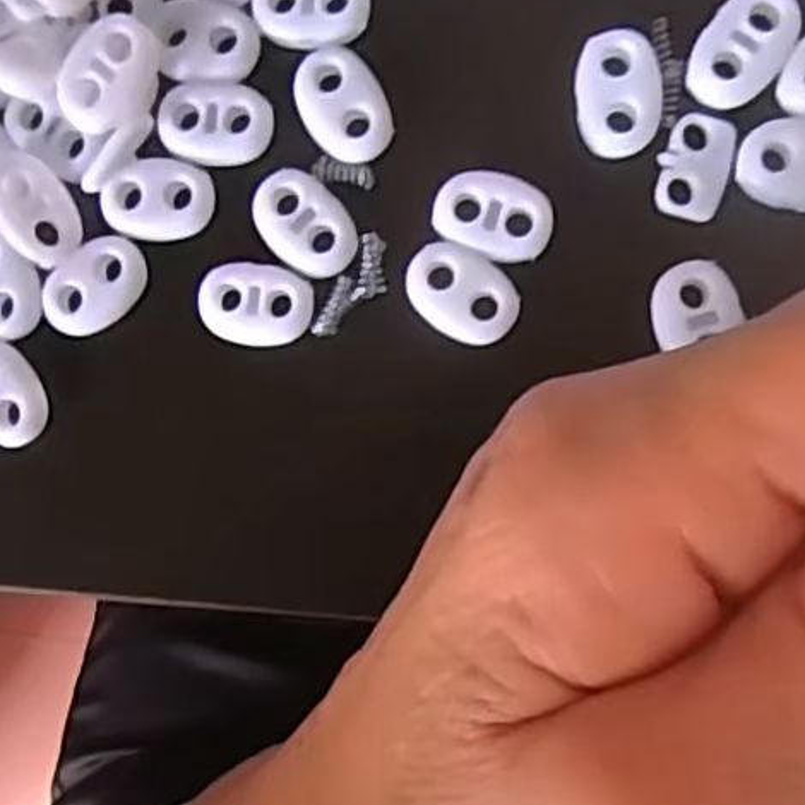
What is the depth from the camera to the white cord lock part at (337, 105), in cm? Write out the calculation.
Opposite edges: (343, 47), (343, 163)
True size across the line of sight ~ 2.2 cm
Size in pixels = 163 - 47 = 116 px
Focal length ~ 1010 px
Distance = focal length * true size / size in pixels = 1010 * 2.2 / 116 = 19.2 cm
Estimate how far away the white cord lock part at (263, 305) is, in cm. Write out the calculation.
Opposite edges: (197, 305), (314, 305)
True size across the line of sight ~ 2.3 cm
Size in pixels = 314 - 197 = 117 px
Distance = focal length * true size / size in pixels = 1010 * 2.3 / 117 = 19.9 cm
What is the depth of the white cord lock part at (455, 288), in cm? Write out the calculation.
Opposite edges: (410, 260), (512, 328)
True size across the line of sight ~ 2.3 cm
Size in pixels = sqrt((512 - 410)**2 + (328 - 260)**2) = 123 px
Distance = focal length * true size / size in pixels = 1010 * 2.3 / 123 = 18.9 cm
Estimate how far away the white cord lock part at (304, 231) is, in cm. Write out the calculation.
Opposite edges: (261, 182), (347, 267)
True size across the line of sight ~ 2.4 cm
Size in pixels = sqrt((347 - 261)**2 + (267 - 182)**2) = 121 px
Distance = focal length * true size / size in pixels = 1010 * 2.4 / 121 = 20.0 cm
